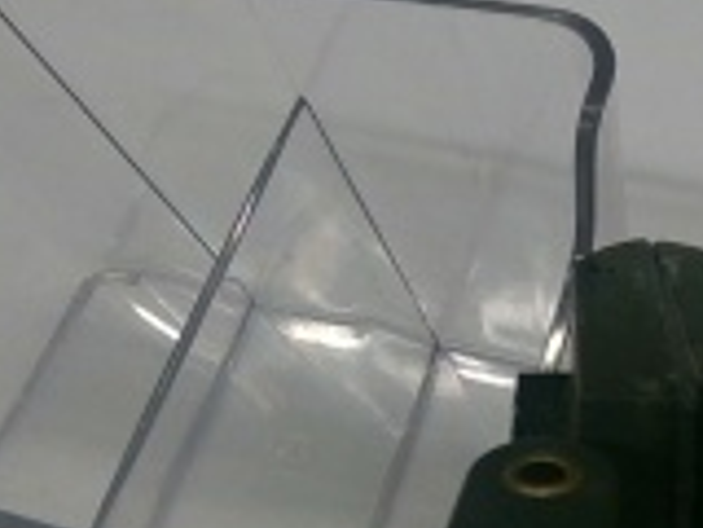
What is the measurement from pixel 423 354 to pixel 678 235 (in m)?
0.06

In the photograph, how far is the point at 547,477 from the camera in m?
0.07

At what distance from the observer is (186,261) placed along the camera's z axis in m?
0.23

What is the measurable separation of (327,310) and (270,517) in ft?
0.14

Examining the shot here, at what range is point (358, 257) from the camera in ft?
0.67

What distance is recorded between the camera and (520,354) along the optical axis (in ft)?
0.62

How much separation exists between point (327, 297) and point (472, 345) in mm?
34

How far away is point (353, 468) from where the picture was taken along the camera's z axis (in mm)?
190

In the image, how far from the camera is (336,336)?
206 mm

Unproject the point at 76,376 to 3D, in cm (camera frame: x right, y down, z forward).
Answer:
(-5.6, 2.4, 22.1)

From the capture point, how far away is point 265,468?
0.643ft

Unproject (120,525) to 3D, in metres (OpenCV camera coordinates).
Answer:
(-0.043, 0.051, 0.200)

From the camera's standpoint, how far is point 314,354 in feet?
0.67

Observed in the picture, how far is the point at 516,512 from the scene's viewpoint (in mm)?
67

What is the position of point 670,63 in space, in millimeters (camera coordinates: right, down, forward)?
(74, -47, 213)

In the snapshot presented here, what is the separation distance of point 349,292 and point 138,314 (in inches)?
1.91
